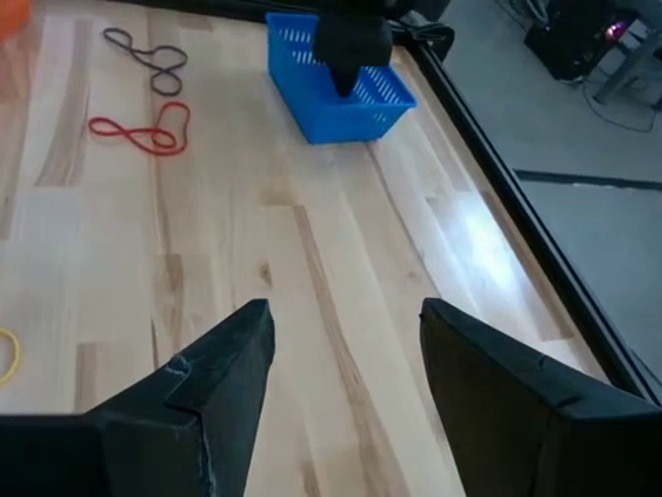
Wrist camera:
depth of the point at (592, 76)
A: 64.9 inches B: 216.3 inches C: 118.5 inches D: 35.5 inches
C
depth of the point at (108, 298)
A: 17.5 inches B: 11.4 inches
B
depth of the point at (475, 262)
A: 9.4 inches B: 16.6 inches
B
